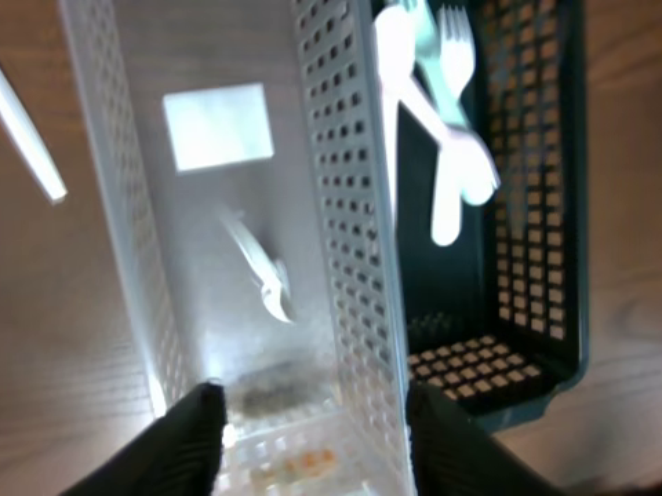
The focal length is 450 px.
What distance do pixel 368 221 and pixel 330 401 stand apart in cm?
15.4

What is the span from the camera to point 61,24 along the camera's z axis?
239mm

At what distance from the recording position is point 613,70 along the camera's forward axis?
0.357m

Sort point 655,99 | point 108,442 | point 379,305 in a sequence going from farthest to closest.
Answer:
point 655,99 > point 108,442 > point 379,305

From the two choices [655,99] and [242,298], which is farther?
[655,99]

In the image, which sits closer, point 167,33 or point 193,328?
point 167,33

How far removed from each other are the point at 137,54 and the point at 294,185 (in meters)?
0.120

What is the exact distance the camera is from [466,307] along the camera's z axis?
343 mm

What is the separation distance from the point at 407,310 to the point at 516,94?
0.526 feet

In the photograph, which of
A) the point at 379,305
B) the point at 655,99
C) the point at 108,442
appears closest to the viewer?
the point at 379,305

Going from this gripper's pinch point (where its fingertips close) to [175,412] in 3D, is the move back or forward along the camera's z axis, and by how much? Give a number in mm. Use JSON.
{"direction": "back", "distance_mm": 20}

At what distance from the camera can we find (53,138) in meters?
0.246

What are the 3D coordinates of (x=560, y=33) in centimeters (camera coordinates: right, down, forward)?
(12.4, -11.6, 24.6)

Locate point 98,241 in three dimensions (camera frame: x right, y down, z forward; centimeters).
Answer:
(-14.0, -0.4, 26.2)

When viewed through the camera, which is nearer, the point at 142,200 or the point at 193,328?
the point at 142,200

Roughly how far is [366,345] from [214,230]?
4.64 inches

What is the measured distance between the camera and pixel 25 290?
0.254 m

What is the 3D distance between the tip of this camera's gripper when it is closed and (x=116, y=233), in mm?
133

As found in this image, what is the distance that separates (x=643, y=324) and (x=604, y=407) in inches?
3.22

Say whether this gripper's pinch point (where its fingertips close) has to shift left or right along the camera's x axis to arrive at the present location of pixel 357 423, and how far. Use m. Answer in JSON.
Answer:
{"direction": "right", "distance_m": 0.023}

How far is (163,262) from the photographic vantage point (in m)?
0.274

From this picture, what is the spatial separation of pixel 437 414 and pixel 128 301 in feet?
0.796

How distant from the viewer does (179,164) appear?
0.269 metres

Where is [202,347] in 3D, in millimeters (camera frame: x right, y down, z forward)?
(-85, 66, 290)

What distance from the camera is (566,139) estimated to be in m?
0.258

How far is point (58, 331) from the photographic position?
26.3 centimetres

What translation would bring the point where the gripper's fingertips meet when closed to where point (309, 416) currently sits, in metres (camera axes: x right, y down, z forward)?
(-0.010, 0.087, 0.225)
